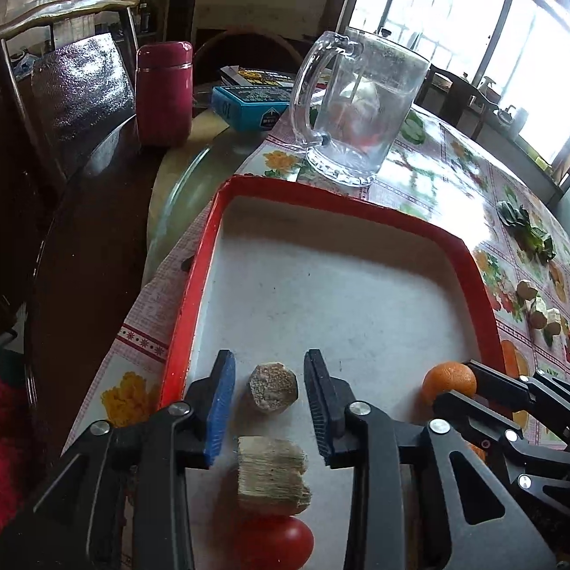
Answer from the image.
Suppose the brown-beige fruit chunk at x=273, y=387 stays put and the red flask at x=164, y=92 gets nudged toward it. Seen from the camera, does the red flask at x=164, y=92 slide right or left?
right

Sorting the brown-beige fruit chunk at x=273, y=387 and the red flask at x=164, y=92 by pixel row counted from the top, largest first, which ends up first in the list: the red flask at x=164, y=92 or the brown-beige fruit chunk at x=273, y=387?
the brown-beige fruit chunk

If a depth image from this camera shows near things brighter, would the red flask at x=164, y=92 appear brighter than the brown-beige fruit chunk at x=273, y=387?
no

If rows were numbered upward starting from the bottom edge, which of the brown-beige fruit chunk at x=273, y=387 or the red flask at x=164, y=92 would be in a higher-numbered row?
the red flask

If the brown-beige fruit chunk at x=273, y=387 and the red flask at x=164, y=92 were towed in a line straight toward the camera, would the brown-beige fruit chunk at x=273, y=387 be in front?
yes

